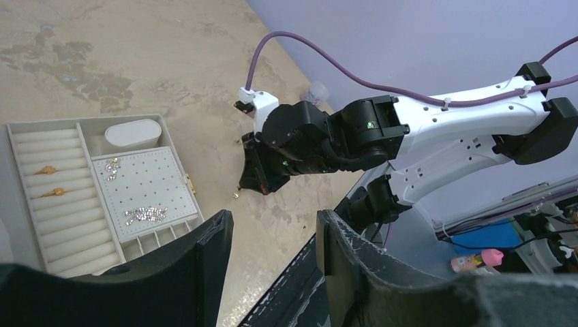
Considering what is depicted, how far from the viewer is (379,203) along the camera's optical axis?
593 millimetres

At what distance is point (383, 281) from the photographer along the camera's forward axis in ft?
0.200

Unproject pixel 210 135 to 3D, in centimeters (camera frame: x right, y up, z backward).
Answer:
(-15.9, 6.0, -56.4)

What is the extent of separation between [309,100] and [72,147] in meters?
0.554

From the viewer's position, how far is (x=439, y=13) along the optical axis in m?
0.675

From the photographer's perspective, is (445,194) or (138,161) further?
(445,194)

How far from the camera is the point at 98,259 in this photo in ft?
1.021

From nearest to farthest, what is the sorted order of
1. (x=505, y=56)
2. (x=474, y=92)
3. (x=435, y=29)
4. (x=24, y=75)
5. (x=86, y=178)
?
1. (x=86, y=178)
2. (x=474, y=92)
3. (x=24, y=75)
4. (x=505, y=56)
5. (x=435, y=29)

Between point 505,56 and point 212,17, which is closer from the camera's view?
point 505,56

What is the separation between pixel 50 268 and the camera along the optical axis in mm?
284

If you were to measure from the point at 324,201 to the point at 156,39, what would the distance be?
1.614 ft

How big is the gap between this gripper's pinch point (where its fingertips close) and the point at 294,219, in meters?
0.453

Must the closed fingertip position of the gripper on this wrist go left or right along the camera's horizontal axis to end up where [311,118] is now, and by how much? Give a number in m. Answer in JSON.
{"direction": "right", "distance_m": 0.028}

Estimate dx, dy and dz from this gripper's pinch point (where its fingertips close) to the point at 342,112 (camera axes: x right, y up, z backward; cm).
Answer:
(7.3, 9.7, -24.0)

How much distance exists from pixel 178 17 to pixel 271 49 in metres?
0.261

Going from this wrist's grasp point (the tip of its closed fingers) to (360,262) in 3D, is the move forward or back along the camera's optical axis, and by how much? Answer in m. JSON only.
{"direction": "back", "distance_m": 0.067}

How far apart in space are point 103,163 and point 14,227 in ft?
0.344

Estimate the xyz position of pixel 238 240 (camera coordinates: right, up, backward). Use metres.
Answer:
(-0.093, -0.126, -0.498)

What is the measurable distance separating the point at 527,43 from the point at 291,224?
0.627 metres

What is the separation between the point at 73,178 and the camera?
0.333 m

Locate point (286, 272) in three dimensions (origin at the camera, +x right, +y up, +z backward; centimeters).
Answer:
(-1.2, -18.9, -51.9)

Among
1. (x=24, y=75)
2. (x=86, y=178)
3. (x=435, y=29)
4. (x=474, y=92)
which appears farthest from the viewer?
(x=435, y=29)

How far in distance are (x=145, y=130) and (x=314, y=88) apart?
19.28 inches

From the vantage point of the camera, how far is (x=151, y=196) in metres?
0.367

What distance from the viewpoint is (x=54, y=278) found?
0.039 m

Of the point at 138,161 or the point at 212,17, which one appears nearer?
the point at 138,161

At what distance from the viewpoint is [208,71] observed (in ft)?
2.105
